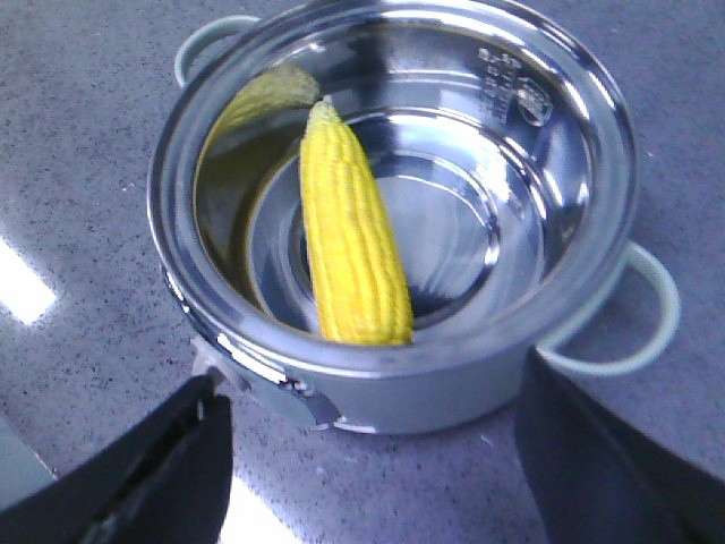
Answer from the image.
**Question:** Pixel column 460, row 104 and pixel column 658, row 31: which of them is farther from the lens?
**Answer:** pixel column 658, row 31

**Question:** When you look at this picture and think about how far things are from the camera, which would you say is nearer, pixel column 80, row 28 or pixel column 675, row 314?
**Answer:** pixel column 675, row 314

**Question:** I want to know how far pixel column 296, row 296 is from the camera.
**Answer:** around 13.8 in

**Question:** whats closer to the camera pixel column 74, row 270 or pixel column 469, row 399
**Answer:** pixel column 469, row 399

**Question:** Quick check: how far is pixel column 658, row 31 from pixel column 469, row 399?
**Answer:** around 15.1 in

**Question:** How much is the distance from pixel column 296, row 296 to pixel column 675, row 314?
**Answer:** around 8.1 in

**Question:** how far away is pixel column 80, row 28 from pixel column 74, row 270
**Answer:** around 10.4 in

